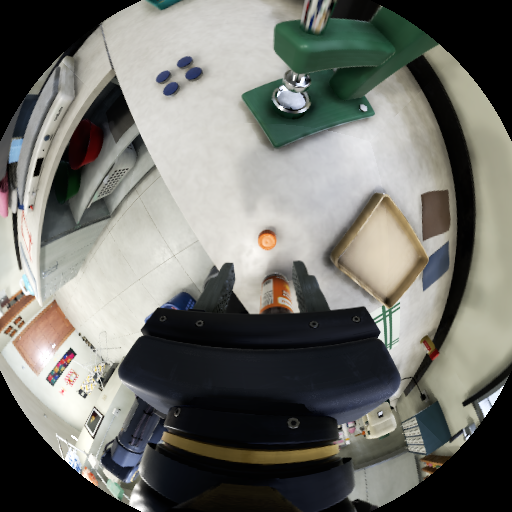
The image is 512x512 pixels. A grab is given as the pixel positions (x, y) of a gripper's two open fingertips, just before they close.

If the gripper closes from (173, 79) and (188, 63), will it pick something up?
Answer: No

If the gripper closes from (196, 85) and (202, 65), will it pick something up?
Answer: Yes

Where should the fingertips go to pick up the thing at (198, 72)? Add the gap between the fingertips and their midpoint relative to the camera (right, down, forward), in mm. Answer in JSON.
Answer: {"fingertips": [[182, 77], [208, 73]], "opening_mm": 47, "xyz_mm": [-98, -292, 146]}

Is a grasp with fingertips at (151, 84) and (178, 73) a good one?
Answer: Yes

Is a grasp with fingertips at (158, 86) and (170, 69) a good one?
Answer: Yes

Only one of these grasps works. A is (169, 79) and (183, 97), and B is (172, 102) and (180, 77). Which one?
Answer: B

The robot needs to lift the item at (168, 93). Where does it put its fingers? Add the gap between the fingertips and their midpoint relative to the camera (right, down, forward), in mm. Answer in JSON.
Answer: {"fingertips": [[163, 101], [182, 80]], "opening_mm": 48, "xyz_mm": [-137, -273, 157]}

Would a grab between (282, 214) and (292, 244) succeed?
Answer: No

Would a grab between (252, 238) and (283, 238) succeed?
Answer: Yes

